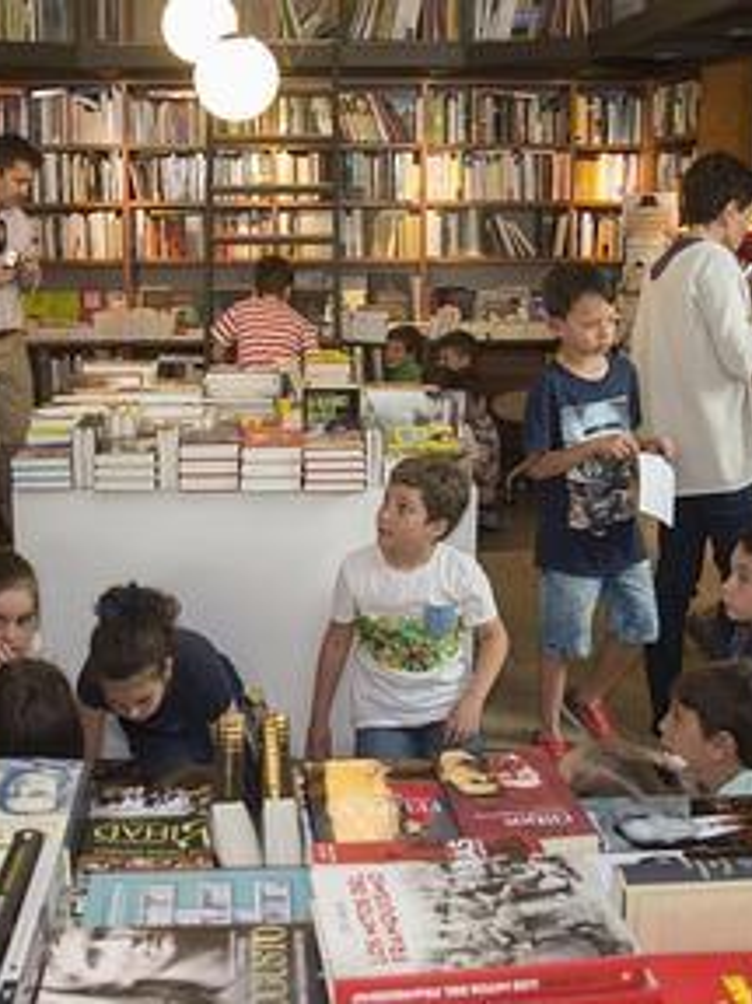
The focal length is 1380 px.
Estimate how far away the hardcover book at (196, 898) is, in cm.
135.3
